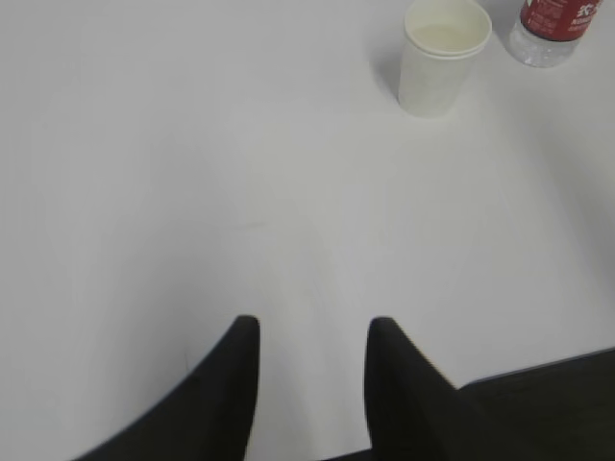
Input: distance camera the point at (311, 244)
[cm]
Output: 37.5 centimetres.
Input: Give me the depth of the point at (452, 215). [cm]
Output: 38.6 centimetres.
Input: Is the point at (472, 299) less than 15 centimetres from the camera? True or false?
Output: False.
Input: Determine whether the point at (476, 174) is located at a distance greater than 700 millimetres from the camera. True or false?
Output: False.
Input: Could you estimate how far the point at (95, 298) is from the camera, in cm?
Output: 35.5 centimetres.
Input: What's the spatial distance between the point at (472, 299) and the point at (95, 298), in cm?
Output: 27.9 centimetres.
